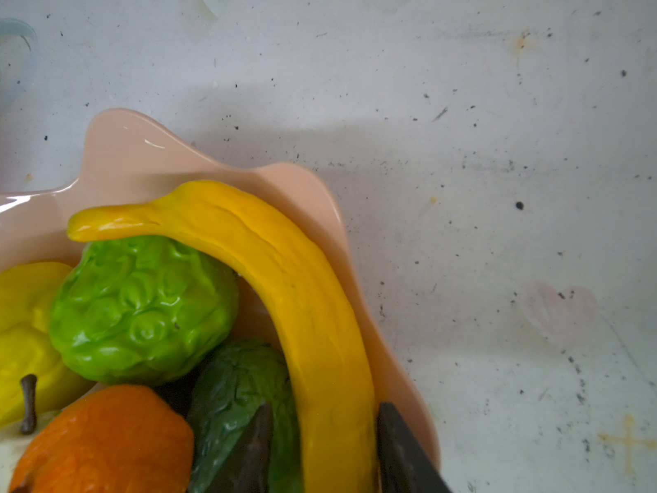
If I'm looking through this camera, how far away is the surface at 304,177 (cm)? 10.7 centimetres from the camera.
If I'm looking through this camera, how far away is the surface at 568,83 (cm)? 16.7 centimetres from the camera.
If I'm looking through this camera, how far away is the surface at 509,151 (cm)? 16.6 centimetres from the camera.
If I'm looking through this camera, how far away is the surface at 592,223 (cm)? 15.4 centimetres from the camera.
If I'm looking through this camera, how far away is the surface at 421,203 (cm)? 16.8 centimetres from the camera.
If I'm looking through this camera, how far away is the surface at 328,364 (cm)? 8.9 centimetres from the camera.
